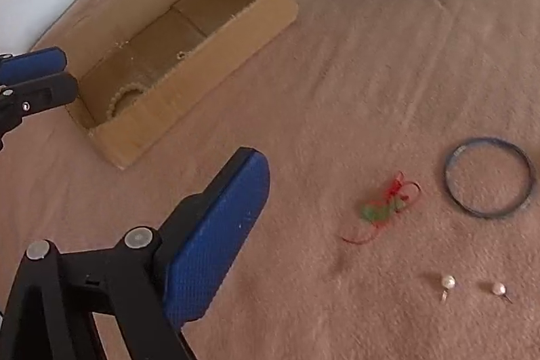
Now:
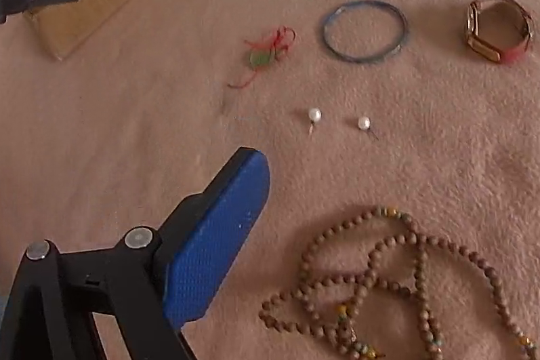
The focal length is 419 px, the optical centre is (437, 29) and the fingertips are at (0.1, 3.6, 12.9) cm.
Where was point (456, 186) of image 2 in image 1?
out of view
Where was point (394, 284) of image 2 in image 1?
out of view
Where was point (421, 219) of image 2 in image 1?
out of view
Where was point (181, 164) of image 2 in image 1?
[299, 326]
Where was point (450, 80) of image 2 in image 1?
out of view
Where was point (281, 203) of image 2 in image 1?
out of view
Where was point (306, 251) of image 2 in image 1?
out of view
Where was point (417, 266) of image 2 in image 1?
out of view
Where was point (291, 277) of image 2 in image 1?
out of view
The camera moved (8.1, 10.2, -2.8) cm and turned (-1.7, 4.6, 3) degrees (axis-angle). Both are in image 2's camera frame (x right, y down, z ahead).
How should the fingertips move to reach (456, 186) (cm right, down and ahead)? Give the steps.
Match in image 1: out of view, so can't triangulate
Depth ≈ 24.9 cm
Right of the camera ≈ 1.2 cm
Down from the camera ≈ 9.8 cm
From the fingertips = (right, down, depth) - fingertips = (1.2, 9.8, 24.9) - (0.1, 3.6, 12.9) = (1.1, 6.2, 12.0) cm
If I closed now, would that point be between the fingertips? no
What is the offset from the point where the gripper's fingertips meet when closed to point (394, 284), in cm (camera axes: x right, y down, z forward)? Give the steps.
Match in image 1: out of view, so can't triangulate
Depth ≈ 19.9 cm
Right of the camera ≈ -2.3 cm
Down from the camera ≈ 14.0 cm
From the fingertips = (right, down, depth) - fingertips = (-2.3, 14.0, 19.9) - (0.1, 3.6, 12.9) = (-2.4, 10.4, 7.0) cm
If I closed now, would that point be between the fingertips? no
